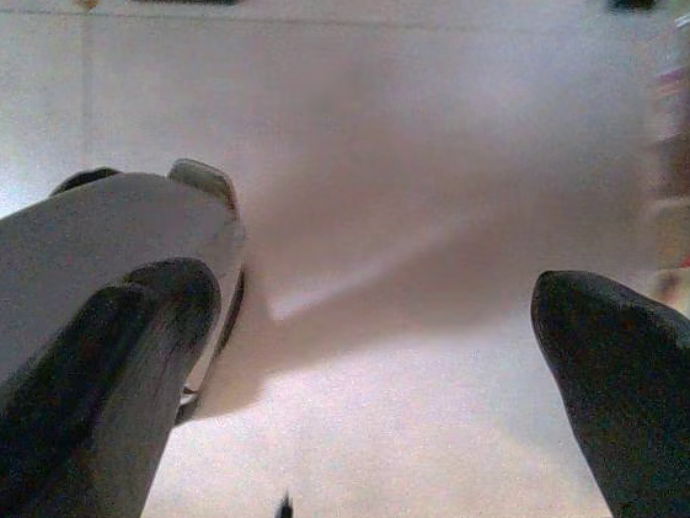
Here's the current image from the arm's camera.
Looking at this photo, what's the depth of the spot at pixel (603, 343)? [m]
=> 0.080
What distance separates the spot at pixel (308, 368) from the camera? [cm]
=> 58.0
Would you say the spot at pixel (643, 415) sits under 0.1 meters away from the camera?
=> yes
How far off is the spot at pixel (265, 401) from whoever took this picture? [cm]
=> 58.1
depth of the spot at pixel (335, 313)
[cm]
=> 57.5
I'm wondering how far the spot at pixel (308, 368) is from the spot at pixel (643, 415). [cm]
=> 52.6
